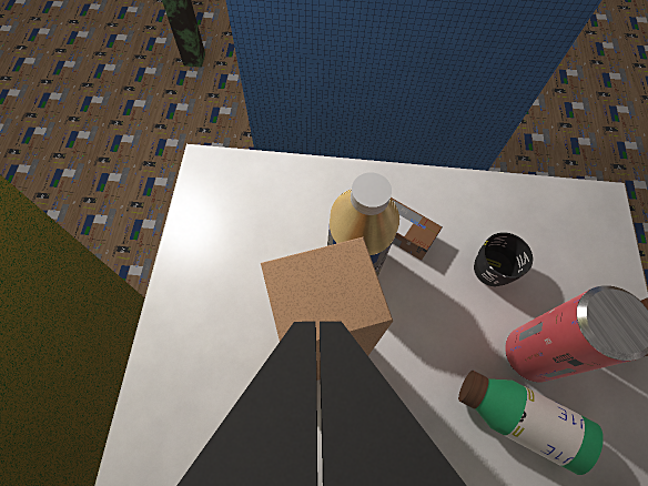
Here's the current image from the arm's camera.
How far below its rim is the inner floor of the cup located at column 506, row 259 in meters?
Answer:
0.035
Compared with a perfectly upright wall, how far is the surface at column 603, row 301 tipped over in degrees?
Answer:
90
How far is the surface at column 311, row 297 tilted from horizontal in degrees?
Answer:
0
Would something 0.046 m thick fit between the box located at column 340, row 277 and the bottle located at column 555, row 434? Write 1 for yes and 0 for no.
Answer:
1
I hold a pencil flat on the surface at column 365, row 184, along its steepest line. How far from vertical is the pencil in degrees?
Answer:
90
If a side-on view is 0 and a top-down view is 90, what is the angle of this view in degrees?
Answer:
66
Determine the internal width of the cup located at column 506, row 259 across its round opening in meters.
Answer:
0.044
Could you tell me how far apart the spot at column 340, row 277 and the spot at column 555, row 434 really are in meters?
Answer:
0.245
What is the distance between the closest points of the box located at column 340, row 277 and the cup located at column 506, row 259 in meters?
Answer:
0.141
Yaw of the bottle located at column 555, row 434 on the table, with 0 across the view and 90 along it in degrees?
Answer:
27
